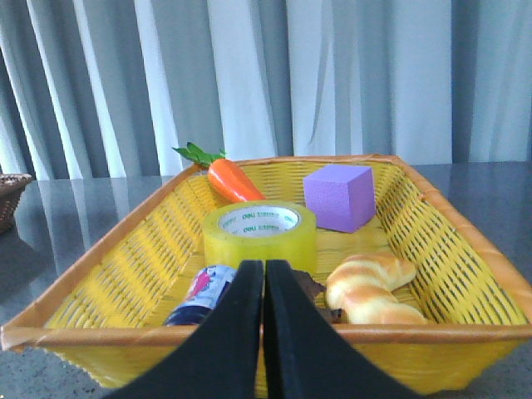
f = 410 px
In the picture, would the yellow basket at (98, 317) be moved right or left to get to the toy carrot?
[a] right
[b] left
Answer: [a]
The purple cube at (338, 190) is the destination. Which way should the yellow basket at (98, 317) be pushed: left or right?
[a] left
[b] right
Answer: [b]
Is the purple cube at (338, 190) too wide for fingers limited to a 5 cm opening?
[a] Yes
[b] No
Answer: [a]
